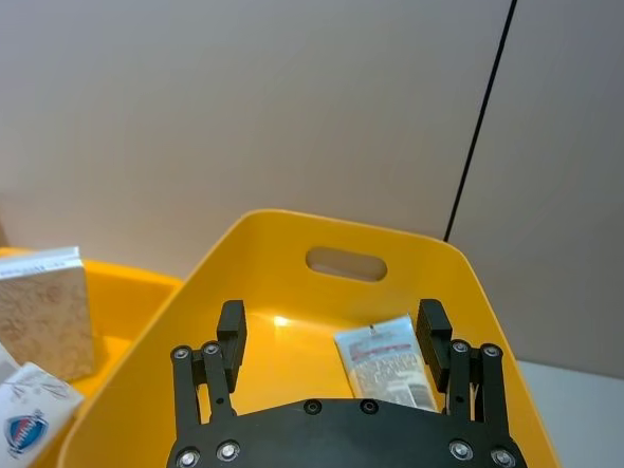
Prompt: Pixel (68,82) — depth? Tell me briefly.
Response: 37.0 centimetres from the camera.

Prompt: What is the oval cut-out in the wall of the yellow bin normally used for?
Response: Gripping and carrying the bin

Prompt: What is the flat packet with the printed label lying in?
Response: A yellow bin

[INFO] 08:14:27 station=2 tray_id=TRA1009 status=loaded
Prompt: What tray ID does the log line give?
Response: The tray ID in the log line is TRA1009.

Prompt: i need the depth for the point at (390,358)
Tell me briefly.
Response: Maybe 34.7 centimetres.

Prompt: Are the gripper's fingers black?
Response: Yes, the gripper's fingers are black.

